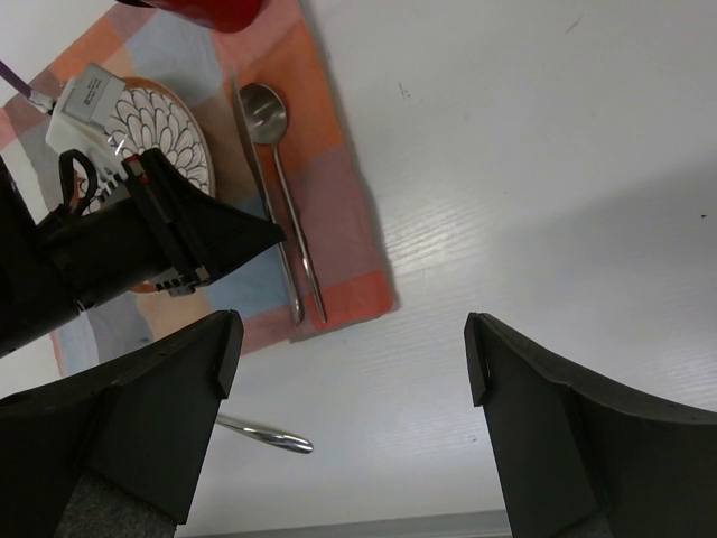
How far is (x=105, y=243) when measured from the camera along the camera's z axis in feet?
0.89

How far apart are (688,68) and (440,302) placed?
0.714ft

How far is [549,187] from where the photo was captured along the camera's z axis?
303 millimetres

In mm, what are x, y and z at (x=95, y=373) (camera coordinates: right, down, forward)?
(-57, 23, 91)

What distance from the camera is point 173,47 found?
41.8 centimetres

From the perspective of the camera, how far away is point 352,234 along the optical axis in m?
0.36

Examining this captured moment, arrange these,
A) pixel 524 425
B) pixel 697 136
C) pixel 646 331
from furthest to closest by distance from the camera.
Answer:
pixel 646 331, pixel 697 136, pixel 524 425

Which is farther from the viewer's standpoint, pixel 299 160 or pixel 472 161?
pixel 299 160

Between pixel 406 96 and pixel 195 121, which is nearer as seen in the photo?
pixel 406 96

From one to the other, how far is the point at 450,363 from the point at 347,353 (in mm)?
92

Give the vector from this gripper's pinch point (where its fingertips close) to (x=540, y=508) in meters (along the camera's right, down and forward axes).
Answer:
(0.042, 0.031, -0.058)

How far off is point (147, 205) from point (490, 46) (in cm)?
25.6

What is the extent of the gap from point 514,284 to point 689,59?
17.3 cm

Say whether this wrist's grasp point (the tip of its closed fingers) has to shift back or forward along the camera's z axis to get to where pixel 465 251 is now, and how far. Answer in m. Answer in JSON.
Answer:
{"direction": "forward", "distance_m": 0.184}

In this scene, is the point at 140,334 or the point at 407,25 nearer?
the point at 407,25

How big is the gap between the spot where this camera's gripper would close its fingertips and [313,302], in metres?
0.23

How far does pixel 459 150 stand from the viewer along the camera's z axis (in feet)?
1.06

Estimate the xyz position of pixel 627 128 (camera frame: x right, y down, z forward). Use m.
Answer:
(0.166, -0.088, 0.279)

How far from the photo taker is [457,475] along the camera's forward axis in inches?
14.21

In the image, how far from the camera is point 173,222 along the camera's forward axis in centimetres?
29.8

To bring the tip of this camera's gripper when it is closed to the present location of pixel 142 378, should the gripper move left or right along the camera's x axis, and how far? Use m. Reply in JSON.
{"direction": "left", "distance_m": 0.042}

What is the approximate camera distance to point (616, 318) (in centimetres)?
29.6

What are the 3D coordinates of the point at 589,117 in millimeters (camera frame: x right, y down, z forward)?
(146, -98, 287)

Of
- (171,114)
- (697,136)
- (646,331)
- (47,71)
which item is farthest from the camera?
(47,71)

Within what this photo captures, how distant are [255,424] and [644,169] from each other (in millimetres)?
401

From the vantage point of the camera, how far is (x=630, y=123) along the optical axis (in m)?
0.28

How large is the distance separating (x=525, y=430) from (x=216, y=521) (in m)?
0.51
